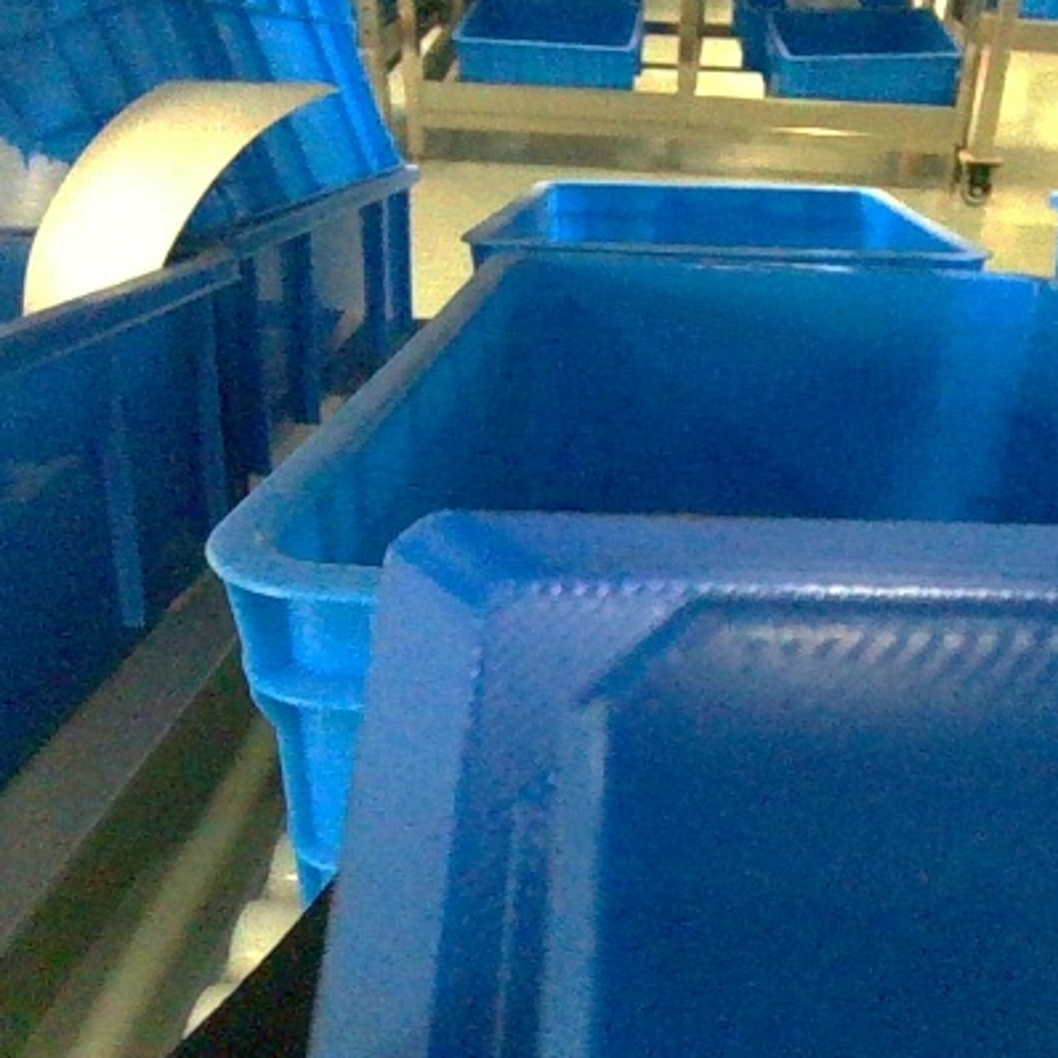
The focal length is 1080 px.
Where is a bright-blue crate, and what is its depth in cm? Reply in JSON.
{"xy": [724, 221], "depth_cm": 101.3}
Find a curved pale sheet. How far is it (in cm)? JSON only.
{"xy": [120, 208], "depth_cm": 52.6}
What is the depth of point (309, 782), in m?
0.241
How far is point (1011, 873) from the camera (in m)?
0.068
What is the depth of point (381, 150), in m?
0.926
